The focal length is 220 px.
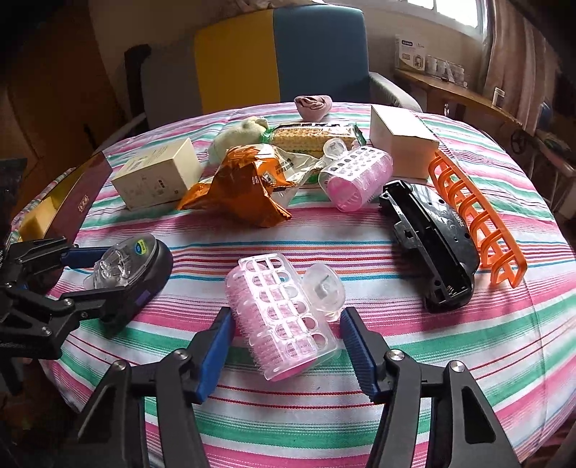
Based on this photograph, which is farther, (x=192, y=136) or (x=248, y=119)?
(x=192, y=136)

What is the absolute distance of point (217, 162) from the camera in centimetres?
23.5

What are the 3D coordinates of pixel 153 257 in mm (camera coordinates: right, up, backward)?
(-98, -3, -141)

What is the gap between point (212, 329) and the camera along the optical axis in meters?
0.10

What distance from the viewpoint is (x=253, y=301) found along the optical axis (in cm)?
10.4

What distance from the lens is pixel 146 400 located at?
9.8 cm

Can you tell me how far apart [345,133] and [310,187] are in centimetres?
6.9

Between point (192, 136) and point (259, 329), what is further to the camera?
point (192, 136)

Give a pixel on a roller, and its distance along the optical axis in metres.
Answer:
[280, 317], 0.099 metres

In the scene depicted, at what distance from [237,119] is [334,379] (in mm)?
413

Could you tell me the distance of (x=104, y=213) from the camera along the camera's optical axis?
0.765ft

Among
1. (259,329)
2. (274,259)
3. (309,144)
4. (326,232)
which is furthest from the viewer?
(309,144)

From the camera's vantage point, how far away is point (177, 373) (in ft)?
0.21

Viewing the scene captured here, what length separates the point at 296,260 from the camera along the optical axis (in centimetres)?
15.3

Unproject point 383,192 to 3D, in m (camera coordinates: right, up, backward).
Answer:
(0.080, 0.051, -0.168)

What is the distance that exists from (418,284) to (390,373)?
84mm

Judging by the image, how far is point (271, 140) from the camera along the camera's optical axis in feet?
0.68

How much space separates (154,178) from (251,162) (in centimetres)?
12.6
